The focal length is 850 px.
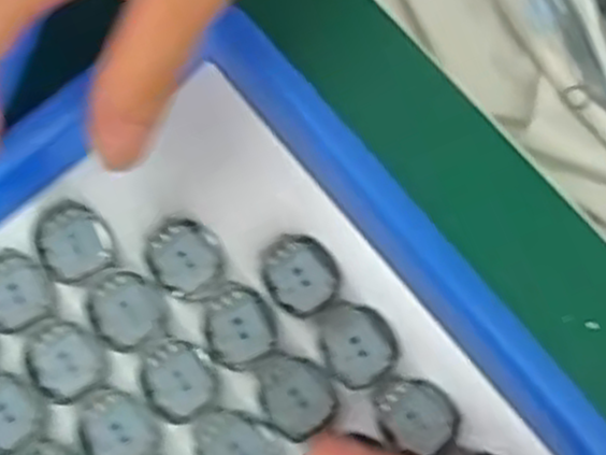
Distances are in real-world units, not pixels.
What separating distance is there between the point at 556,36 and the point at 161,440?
24.0cm

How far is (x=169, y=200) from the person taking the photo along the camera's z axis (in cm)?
30.1

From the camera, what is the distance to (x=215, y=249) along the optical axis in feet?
0.96

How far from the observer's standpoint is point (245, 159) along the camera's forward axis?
1.003ft

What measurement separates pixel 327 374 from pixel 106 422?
7.4 centimetres

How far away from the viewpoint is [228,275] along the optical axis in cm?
29.0

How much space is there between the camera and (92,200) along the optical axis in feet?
0.98

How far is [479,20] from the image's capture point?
0.39 metres

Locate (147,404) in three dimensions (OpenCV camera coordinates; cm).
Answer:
(-5.2, 5.9, 28.3)

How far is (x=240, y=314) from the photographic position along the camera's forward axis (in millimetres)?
286

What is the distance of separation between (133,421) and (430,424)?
0.321 ft

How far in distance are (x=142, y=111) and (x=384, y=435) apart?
13.3 centimetres

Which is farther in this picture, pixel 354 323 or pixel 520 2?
pixel 520 2

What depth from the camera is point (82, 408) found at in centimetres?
27.8

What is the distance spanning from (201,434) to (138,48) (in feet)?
0.42

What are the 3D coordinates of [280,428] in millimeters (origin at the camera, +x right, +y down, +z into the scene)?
(-8, 66, 283)

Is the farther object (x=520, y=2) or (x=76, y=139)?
(x=520, y=2)

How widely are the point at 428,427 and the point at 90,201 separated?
139mm

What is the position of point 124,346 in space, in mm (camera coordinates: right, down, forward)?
(-60, 40, 283)

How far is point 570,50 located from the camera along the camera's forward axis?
1.234 ft
